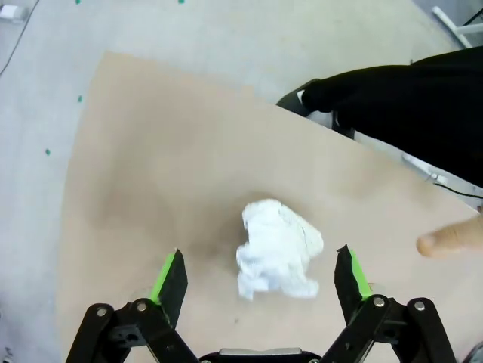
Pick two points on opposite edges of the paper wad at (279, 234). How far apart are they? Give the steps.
Actual size ≈ 5.0 cm
Edge pixels: (279, 202), (279, 290)
Size in the image = 290 − 202 = 88 px
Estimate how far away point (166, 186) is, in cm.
15.2
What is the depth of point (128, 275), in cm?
15.7
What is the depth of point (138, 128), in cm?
14.0
